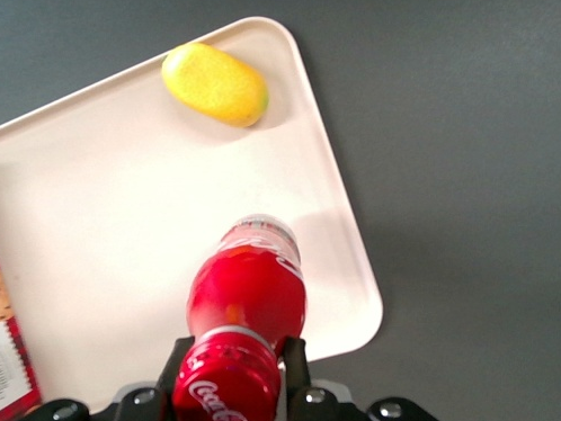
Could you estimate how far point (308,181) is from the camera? The camera is 341 mm from point (308,181).
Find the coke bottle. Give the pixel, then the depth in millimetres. (243,302), 136 mm
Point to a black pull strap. I don't see any black pull strap in this image.
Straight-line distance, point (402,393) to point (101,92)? Roughly 346 mm.
